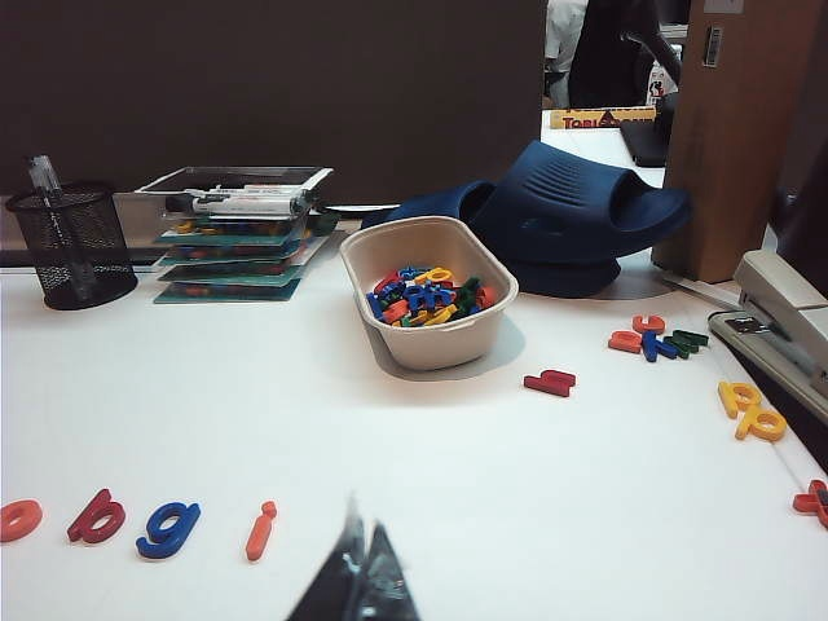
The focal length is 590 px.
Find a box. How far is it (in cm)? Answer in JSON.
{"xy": [430, 239], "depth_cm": 54.7}
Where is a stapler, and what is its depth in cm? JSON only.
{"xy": [778, 330], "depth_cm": 42.6}
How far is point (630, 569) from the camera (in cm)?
27.3
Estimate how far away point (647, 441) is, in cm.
35.0
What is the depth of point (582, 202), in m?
0.49
